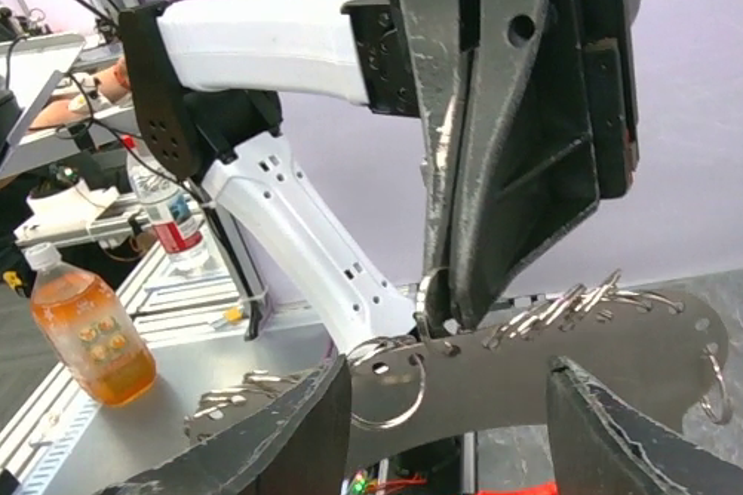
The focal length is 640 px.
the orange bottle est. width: 8.2 centimeters.
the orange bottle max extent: 20.7 centimeters.
